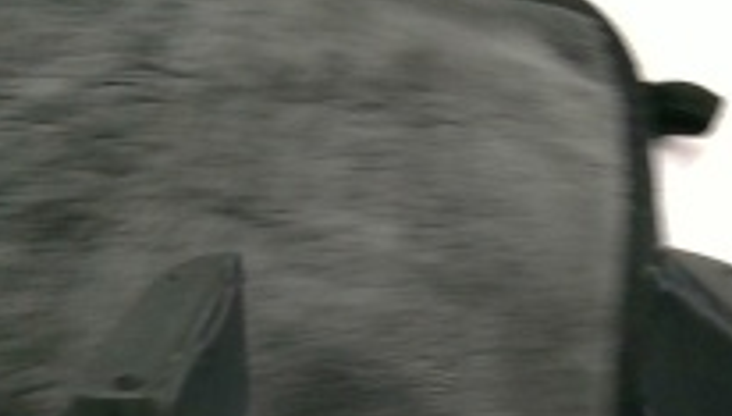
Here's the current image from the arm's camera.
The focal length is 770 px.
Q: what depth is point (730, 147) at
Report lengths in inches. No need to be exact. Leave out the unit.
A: 9
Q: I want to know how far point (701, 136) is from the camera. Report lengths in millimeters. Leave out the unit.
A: 219
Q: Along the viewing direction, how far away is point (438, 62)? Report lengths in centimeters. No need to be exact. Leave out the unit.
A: 19
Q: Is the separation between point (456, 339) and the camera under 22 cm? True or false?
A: true
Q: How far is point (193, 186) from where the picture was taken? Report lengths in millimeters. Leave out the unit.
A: 159
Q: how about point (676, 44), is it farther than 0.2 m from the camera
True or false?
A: true
